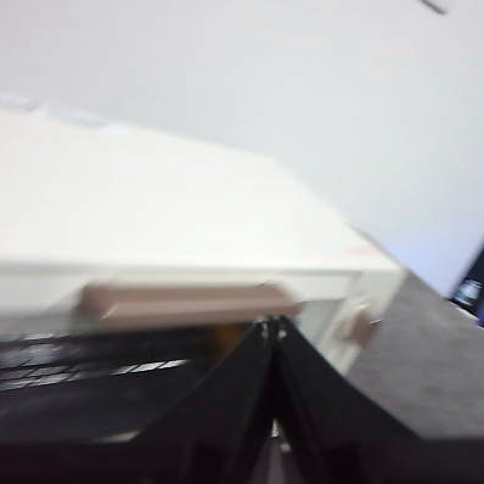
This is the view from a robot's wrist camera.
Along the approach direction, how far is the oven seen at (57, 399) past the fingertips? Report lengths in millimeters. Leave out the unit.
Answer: 239
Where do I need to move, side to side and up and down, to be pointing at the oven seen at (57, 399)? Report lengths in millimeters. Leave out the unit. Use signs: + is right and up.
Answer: (-162, -199)
